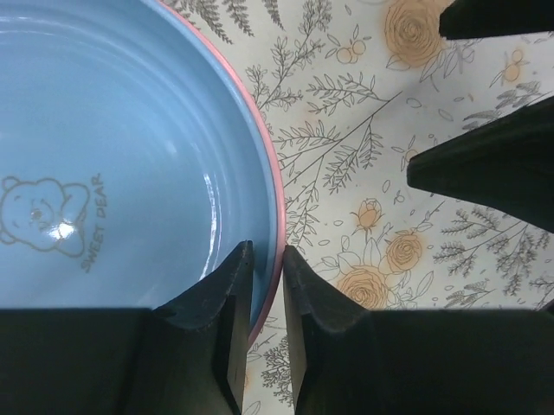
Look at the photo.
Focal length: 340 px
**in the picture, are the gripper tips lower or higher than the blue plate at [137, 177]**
lower

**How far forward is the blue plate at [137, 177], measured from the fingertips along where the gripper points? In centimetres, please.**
3.3 centimeters

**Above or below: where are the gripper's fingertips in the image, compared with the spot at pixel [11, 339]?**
above

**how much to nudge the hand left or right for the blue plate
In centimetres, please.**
6.2 centimeters to the left

